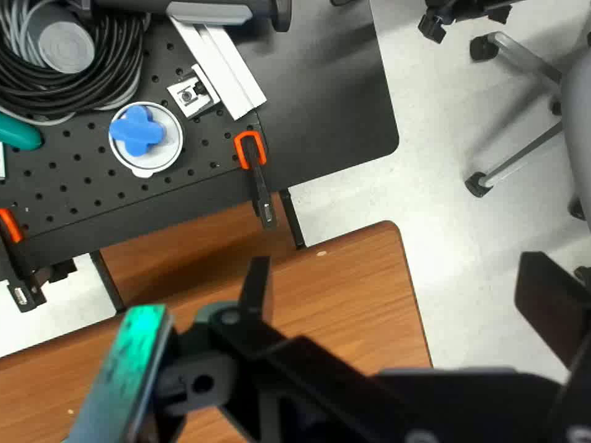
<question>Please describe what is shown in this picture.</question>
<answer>The picture shows a downward view of a black perforated work surface holding cables, clamps and other items, beside a wood-grain tabletop, with a pale floor and wheeled furniture legs to the right.</answer>
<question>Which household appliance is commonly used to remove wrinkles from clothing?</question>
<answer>A clothes iron.</answer>
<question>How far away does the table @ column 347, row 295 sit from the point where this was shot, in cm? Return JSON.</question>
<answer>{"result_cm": 52.2}</answer>
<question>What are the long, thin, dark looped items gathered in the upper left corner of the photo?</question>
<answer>They are coiled cables.</answer>
